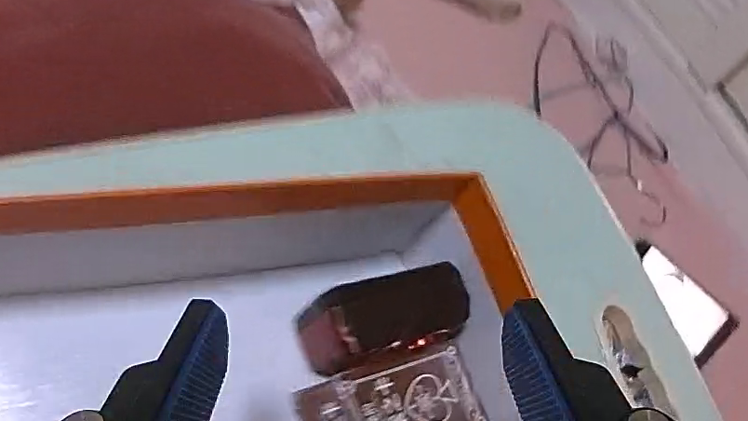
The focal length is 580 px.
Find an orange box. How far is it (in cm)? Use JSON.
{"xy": [486, 209], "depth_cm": 20.6}
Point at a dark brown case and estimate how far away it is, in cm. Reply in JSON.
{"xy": [384, 306], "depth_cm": 19.2}
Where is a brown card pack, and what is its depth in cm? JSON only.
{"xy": [393, 411], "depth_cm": 19.1}
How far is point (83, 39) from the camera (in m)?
0.252
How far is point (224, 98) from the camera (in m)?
0.273
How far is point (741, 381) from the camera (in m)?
0.540
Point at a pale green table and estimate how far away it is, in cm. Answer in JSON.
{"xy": [561, 173], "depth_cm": 34.6}
